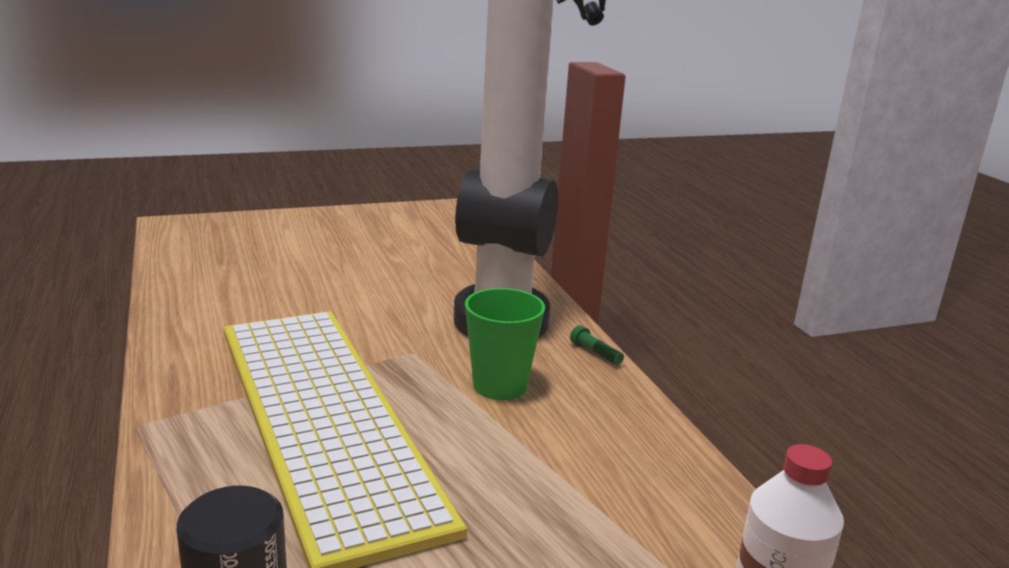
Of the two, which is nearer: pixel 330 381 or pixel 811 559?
pixel 811 559

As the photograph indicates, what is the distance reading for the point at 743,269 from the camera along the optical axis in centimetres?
374.2

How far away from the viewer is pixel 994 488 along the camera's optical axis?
238.2cm

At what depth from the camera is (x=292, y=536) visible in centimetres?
71.9

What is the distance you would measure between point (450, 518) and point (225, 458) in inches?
9.28

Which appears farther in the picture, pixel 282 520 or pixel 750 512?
pixel 750 512

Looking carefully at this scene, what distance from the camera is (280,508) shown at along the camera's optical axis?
1.867ft

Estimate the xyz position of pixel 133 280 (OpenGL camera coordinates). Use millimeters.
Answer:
(-495, 5, -1159)

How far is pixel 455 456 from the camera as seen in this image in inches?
32.86

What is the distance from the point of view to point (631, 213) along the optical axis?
4.344 metres

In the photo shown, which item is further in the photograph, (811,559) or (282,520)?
(811,559)

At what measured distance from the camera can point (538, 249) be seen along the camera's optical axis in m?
1.007

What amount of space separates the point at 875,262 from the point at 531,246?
249.2cm

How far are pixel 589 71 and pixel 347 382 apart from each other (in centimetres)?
131.7

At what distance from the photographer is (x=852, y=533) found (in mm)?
2175

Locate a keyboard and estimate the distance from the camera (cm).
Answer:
(337,445), 81.1 cm

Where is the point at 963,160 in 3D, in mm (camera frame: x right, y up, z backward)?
(1625, 437, -3069)

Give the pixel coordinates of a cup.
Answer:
(502, 341)

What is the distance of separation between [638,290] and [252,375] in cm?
268.3
